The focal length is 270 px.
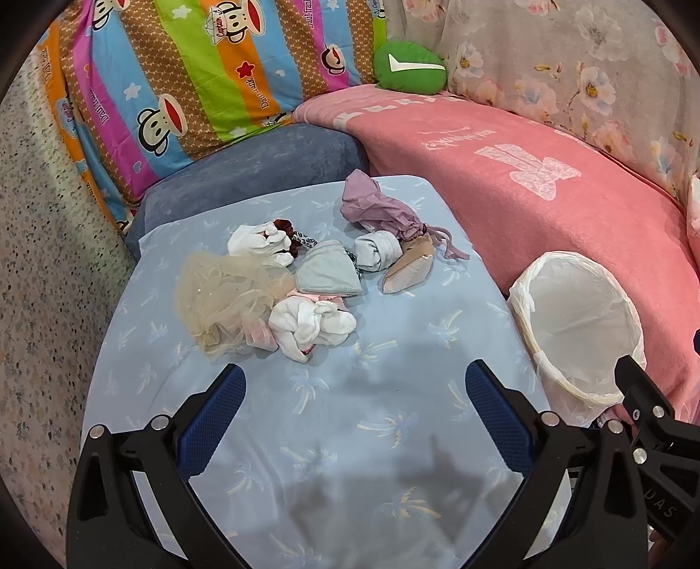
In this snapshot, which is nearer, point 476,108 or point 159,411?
point 159,411

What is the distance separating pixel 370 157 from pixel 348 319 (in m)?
0.654

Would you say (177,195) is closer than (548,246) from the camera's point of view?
No

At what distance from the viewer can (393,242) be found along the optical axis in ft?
1.156

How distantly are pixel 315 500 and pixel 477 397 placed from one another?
0.200m

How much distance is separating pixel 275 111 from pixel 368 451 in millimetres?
1139

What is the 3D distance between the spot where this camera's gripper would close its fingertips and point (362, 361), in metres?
0.160

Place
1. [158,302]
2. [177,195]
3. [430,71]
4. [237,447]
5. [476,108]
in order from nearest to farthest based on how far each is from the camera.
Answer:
1. [237,447]
2. [158,302]
3. [177,195]
4. [476,108]
5. [430,71]

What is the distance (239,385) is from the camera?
10.2 cm

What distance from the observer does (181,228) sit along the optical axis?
518 mm

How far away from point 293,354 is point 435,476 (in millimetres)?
199

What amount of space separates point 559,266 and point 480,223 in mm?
207

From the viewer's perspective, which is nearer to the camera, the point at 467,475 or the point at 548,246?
the point at 467,475

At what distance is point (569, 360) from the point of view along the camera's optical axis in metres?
0.400

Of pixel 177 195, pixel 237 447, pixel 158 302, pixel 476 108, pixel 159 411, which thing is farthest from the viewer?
pixel 476 108

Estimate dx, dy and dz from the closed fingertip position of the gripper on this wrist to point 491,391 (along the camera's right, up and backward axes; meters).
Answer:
(0.050, -0.004, 0.045)

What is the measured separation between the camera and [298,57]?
2.457 feet

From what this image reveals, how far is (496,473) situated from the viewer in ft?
0.613

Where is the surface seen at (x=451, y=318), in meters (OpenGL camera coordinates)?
(0.114, -0.039, -0.306)

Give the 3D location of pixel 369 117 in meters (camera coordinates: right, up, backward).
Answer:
(0.043, 0.521, -0.717)

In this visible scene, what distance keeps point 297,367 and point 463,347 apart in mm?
186

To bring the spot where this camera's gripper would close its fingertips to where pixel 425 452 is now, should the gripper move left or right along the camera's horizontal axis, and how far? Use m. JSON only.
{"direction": "right", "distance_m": 0.067}

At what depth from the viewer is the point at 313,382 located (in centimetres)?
27.2

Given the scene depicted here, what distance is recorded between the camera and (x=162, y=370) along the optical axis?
0.951 ft

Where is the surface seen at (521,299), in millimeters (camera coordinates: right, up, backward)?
(207, -17, -292)

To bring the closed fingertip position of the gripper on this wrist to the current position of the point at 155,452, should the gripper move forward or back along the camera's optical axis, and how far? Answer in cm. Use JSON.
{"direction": "back", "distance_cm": 8.1}

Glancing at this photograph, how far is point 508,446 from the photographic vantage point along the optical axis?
6.8cm
